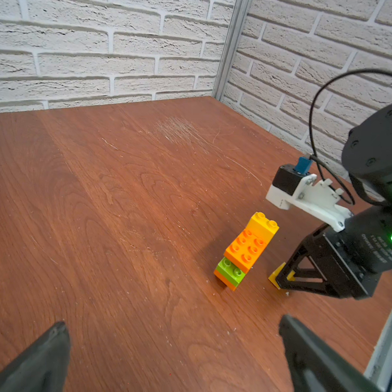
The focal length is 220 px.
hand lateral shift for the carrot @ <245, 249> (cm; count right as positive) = +7.8
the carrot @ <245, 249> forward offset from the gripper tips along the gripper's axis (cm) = 14.1
